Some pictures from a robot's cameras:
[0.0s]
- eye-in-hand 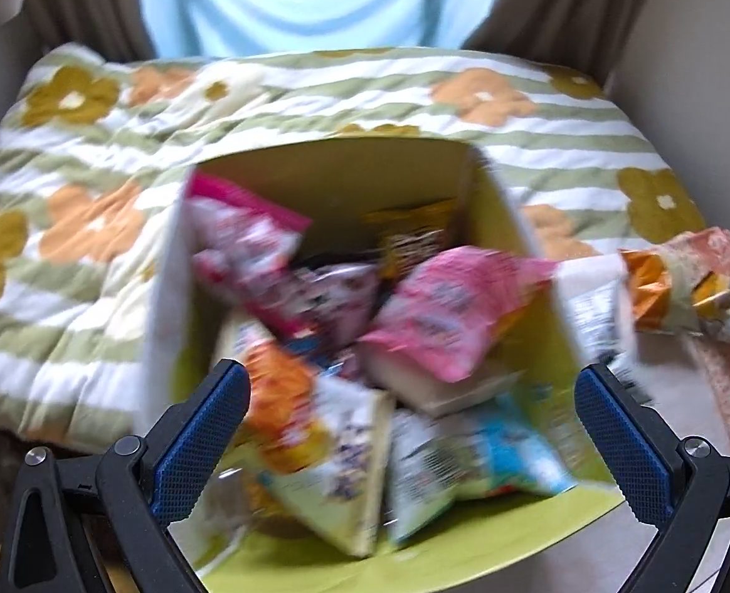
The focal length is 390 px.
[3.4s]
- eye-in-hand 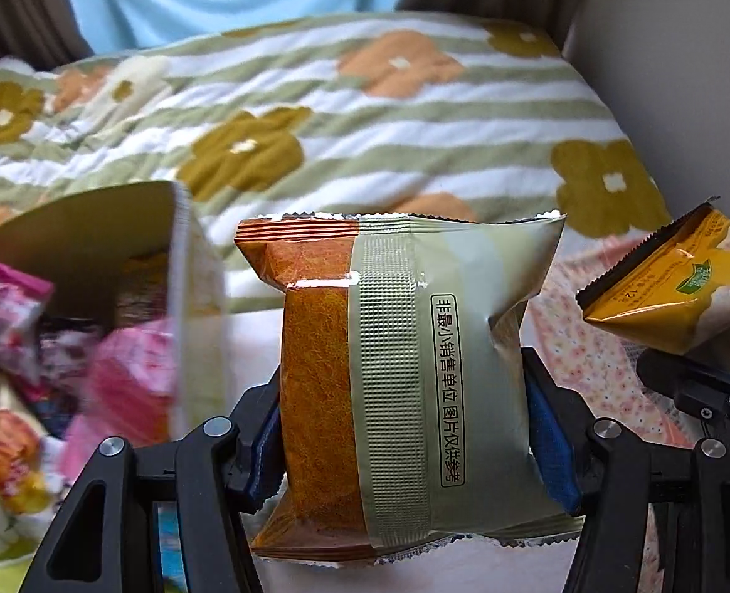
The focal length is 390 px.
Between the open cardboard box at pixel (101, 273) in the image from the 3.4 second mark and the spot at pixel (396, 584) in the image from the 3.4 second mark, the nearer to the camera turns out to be the spot at pixel (396, 584) in the image from the 3.4 second mark.
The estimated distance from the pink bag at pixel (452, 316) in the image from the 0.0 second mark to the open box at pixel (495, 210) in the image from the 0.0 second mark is 11 centimeters.
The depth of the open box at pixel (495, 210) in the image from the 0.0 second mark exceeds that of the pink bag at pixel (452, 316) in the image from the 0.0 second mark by 6 centimeters.
